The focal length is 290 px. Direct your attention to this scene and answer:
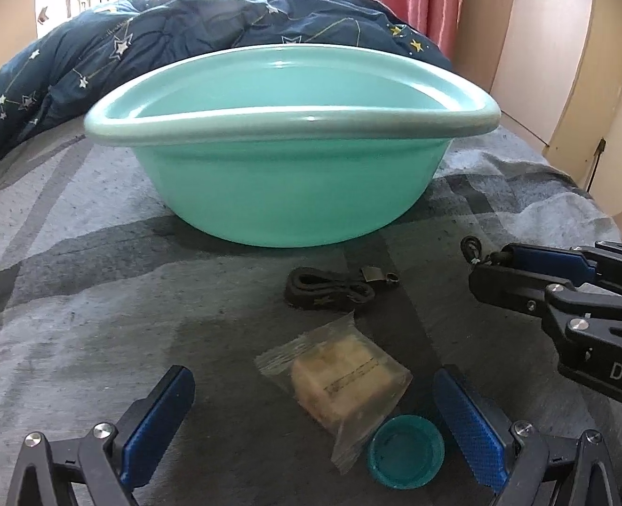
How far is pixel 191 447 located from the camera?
3.53 inches

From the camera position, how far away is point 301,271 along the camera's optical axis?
13.4cm

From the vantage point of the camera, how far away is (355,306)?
5.46 inches

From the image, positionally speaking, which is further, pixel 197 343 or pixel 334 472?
pixel 197 343

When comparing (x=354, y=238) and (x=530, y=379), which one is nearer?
(x=530, y=379)

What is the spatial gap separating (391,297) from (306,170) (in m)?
0.080

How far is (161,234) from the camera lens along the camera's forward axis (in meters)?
0.174

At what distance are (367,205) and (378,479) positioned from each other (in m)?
0.122

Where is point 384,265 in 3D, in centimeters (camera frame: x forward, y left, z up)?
(16.3, -4.2, -0.7)

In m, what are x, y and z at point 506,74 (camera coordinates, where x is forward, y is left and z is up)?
(0.772, -0.746, 0.722)

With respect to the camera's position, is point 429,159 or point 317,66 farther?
point 317,66

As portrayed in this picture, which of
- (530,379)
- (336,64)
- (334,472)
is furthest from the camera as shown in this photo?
(336,64)

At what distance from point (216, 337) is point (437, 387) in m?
0.101

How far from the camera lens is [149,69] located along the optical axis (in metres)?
0.411

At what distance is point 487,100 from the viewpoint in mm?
133

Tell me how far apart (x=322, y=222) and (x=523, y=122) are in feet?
3.669

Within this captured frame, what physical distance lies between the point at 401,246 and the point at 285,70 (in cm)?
22.6

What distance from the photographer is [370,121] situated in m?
0.077

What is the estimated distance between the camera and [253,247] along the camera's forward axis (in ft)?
0.553

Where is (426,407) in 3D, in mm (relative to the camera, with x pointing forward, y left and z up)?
(106, -51, -66)

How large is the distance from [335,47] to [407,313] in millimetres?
275

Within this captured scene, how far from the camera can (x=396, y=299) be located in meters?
0.147

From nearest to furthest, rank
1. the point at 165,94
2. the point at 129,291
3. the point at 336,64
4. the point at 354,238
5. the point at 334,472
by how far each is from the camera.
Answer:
the point at 334,472
the point at 129,291
the point at 354,238
the point at 165,94
the point at 336,64
